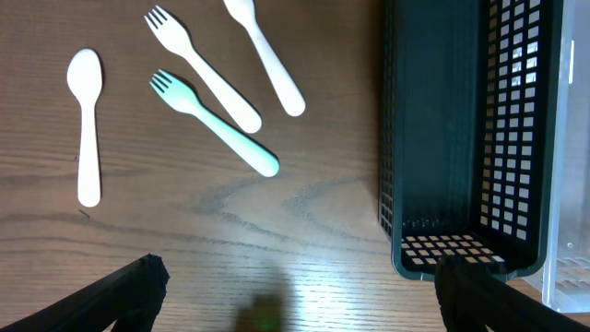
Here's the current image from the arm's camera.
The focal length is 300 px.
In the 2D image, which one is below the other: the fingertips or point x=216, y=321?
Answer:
Point x=216, y=321.
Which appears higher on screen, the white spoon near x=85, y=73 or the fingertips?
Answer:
The white spoon near x=85, y=73.
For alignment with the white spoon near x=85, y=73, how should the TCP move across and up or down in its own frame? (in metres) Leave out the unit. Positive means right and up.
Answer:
[-0.214, 0.025]
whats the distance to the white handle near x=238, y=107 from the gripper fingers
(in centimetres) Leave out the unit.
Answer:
23.9
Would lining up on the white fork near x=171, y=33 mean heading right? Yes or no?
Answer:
No.
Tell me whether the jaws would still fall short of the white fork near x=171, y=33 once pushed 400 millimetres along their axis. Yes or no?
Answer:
No.
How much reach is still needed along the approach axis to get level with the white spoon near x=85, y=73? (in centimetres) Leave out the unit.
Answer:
23.8
